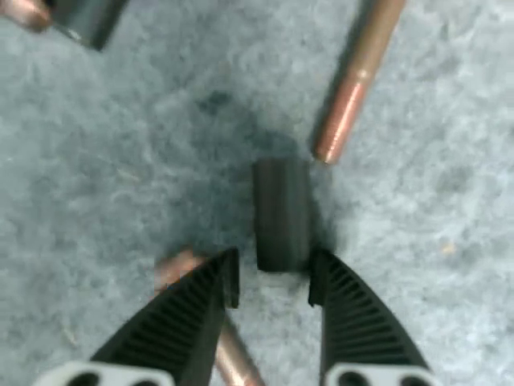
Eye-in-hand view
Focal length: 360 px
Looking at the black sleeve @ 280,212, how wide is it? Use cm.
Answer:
about 2.0 cm
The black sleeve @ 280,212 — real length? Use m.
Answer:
about 0.037 m
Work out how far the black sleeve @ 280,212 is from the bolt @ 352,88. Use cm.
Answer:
about 4.6 cm
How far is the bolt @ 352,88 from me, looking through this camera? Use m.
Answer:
about 0.117 m
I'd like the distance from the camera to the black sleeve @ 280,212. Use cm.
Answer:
about 11.4 cm
